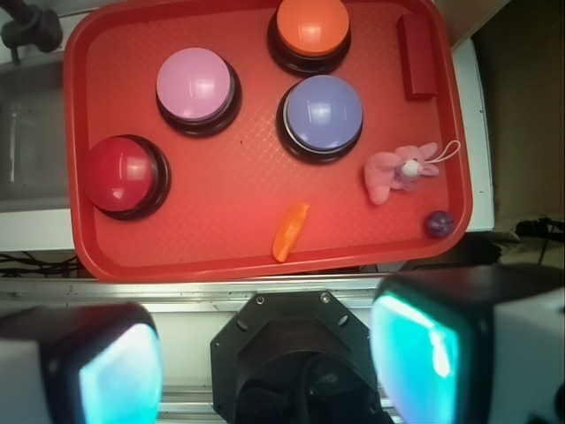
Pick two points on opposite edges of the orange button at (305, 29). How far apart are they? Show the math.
Physical size ~ 6.9 cm
Endpoints: (277, 29), (348, 29)
Size in pixels = 348 - 277 = 71 px
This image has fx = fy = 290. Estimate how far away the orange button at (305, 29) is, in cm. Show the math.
Distance = focal length * physical size / size in pixels = 290 * 6.9 / 71 = 28.2 cm
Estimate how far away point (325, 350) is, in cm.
19.3
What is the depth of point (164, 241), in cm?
29.4
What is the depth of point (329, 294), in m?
0.261
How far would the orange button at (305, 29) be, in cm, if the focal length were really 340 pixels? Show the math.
Distance = focal length * physical size / size in pixels = 340 * 6.9 / 71 = 33.0 cm
